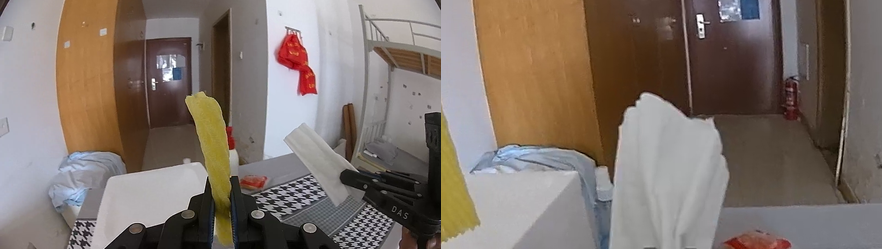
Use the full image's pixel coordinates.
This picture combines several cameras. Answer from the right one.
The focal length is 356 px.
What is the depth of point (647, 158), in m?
0.14
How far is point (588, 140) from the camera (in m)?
1.54
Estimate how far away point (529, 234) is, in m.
0.25
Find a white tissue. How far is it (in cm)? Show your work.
Location: (669, 179)
Endpoints: (612, 210), (716, 223)
Span in the image = sqrt((716 - 612)^2 + (223 - 210)^2) = 105 px
Real span: about 4.0 cm
Depth = focal length * real span / span in the image = 356 * 4.0 / 105 = 13.6 cm
